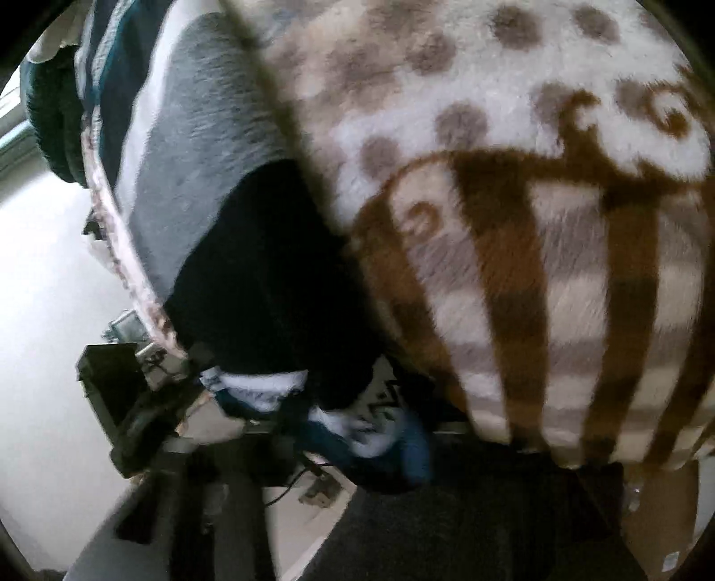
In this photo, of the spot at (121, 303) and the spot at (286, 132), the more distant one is the spot at (121, 303).
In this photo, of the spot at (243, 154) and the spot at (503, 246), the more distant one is the spot at (243, 154).
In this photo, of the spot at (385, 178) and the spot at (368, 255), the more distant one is the spot at (368, 255).
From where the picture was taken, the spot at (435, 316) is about 10 cm away.
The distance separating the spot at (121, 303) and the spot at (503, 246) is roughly 186 cm.
